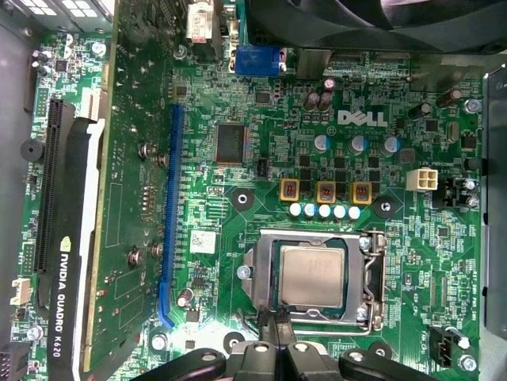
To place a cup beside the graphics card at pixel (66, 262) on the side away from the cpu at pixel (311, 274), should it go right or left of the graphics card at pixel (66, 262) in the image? left
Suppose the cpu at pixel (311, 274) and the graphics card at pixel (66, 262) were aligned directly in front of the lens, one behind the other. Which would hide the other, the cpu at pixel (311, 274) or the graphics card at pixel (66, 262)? the graphics card
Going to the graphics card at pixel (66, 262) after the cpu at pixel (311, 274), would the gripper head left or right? left
